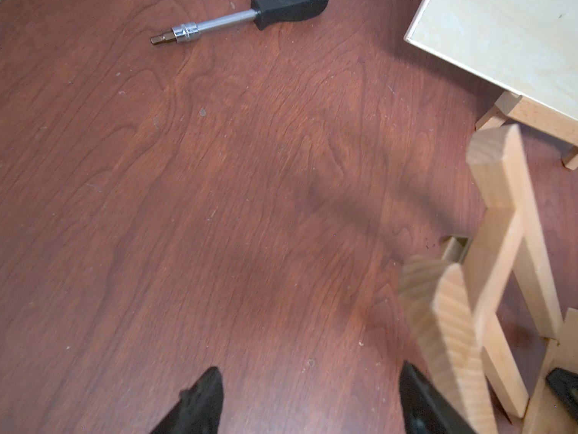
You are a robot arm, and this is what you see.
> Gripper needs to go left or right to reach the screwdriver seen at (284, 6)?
Left.
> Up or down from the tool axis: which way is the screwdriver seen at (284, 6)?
Up.
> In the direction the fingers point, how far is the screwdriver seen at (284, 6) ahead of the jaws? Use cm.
25.3 centimeters.
